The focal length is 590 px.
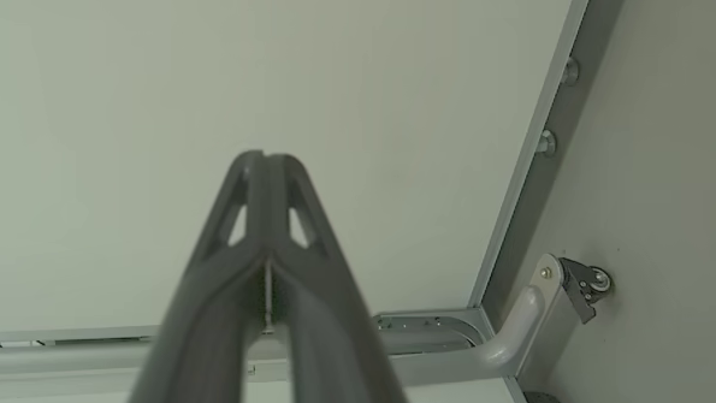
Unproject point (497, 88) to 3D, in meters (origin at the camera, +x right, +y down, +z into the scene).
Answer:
(0.166, -0.138, 0.745)

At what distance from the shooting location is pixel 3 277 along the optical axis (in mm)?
754

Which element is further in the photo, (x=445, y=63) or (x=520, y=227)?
(x=520, y=227)

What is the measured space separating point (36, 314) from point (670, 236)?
0.808 meters

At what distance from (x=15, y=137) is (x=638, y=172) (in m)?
0.720

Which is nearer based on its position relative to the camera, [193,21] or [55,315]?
[193,21]

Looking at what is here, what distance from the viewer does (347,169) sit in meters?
0.777

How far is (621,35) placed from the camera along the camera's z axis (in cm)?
74.2

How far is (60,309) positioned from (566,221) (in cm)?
72.1

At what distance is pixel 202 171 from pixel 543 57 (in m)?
0.432

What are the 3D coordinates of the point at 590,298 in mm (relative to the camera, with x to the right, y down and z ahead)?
(267, 111, 774)

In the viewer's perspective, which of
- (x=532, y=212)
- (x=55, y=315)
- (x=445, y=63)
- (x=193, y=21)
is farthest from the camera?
(x=532, y=212)

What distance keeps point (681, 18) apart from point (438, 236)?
0.402 meters

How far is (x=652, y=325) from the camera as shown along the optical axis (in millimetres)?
741

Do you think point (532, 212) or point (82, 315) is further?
point (532, 212)

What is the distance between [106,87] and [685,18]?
61.8 cm

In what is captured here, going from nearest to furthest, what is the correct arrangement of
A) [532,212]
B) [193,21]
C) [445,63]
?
[193,21]
[445,63]
[532,212]

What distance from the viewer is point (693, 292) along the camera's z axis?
67.8cm

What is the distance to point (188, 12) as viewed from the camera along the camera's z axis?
1.934 feet

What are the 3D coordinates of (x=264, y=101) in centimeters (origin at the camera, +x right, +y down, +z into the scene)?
(-10.9, -11.6, 68.3)

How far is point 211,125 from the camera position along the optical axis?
0.685m

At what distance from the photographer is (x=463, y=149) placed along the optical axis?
797mm

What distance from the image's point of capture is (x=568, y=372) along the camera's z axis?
90.0 centimetres
